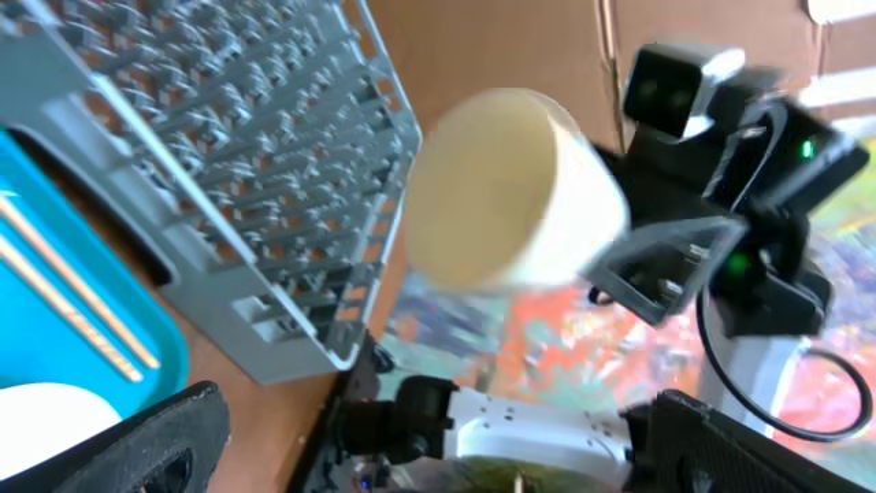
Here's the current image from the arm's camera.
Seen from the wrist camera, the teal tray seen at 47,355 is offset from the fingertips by 26.5 cm to the left.
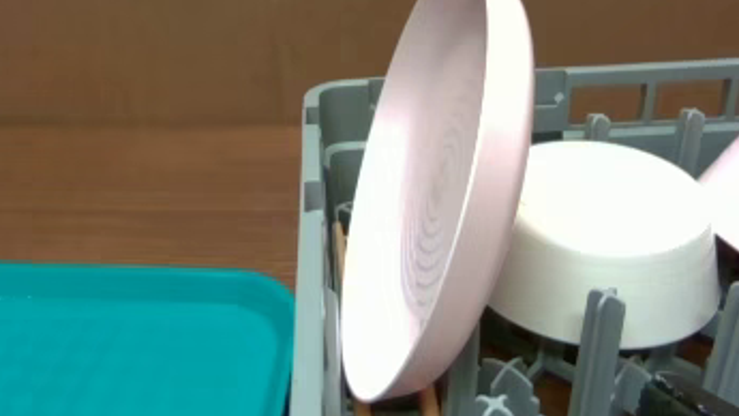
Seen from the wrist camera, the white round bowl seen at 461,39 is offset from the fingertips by 7.0 cm to the right.
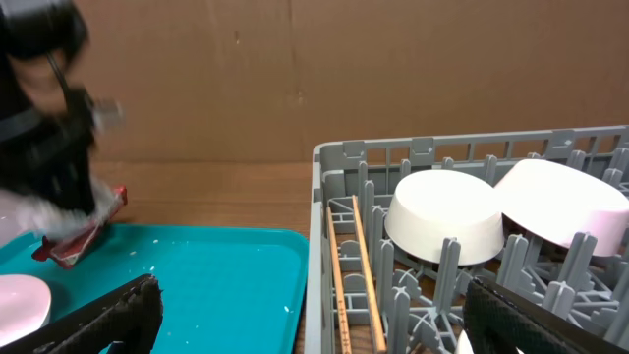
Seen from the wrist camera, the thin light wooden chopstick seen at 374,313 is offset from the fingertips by 5.1 cm to the right.
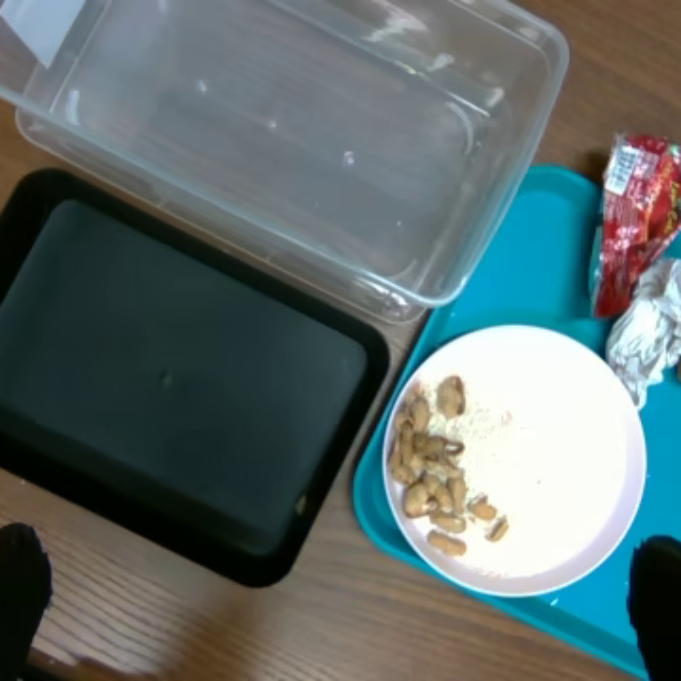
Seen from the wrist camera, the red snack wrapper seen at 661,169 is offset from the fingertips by 22.3 cm to the right.
